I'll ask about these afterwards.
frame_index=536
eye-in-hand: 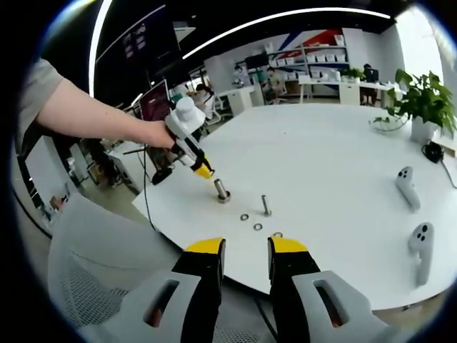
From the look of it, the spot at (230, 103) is 3.644 meters from the camera.
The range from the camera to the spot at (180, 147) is 0.313 meters.
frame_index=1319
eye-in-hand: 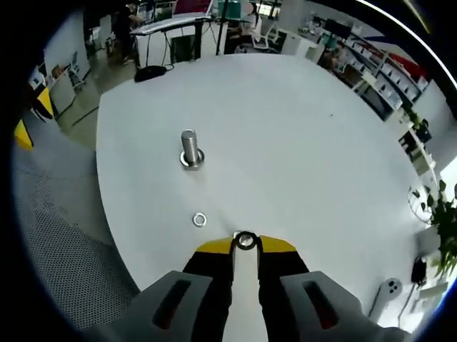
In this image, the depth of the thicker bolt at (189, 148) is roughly 0.186 meters.
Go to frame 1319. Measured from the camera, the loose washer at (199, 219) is 0.189 meters away.
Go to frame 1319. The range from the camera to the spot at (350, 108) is 0.478 meters.
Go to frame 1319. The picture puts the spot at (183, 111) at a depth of 0.284 meters.
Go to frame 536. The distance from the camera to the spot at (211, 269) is 0.068 meters.
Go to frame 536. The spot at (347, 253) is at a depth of 0.193 meters.
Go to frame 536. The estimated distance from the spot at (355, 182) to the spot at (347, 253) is 0.201 meters.
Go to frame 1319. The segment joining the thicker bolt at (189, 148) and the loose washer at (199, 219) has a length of 0.095 meters.
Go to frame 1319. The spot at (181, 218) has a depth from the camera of 0.185 meters.
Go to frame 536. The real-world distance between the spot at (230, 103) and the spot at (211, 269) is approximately 4.012 meters.
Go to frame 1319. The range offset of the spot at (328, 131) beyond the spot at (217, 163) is 0.105 meters.
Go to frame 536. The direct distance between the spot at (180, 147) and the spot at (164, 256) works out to 0.268 meters.
